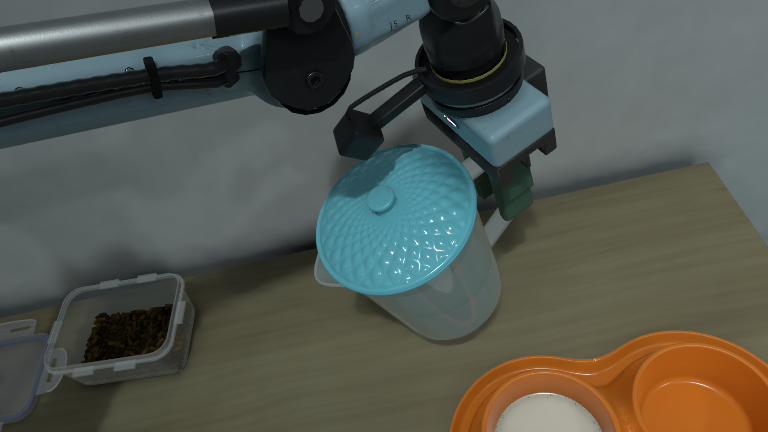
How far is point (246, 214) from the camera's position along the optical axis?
2.170 ft

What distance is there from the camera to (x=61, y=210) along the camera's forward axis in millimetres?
622

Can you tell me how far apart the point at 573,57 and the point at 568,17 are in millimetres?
45

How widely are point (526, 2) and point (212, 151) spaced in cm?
32.5

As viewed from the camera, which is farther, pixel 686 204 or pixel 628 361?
pixel 686 204

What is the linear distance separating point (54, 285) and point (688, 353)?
2.249 feet

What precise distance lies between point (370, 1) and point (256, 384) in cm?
42.6

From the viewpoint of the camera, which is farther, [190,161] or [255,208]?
[255,208]

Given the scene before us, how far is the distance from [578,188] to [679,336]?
0.219 m

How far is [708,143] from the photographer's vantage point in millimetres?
668

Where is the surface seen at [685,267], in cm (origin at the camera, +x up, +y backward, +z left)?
(-5.1, -58.8, -29.9)

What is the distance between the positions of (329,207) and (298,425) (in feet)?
0.758

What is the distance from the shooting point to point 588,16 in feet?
1.723

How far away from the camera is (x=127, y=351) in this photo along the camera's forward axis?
2.089ft

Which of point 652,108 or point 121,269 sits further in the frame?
point 121,269

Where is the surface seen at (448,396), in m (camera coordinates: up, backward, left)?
(-0.168, -0.551, -0.060)

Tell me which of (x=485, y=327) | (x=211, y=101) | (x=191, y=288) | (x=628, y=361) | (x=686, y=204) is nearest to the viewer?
(x=211, y=101)

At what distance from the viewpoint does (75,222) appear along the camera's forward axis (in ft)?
2.093

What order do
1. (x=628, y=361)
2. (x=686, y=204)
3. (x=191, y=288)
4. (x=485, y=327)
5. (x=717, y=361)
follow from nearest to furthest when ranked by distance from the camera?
1. (x=717, y=361)
2. (x=628, y=361)
3. (x=485, y=327)
4. (x=686, y=204)
5. (x=191, y=288)

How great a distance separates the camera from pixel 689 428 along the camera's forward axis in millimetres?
491

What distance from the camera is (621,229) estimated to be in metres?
0.631

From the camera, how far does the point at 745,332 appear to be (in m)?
0.536

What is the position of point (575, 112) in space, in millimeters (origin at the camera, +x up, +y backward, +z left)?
(106, -608, -196)
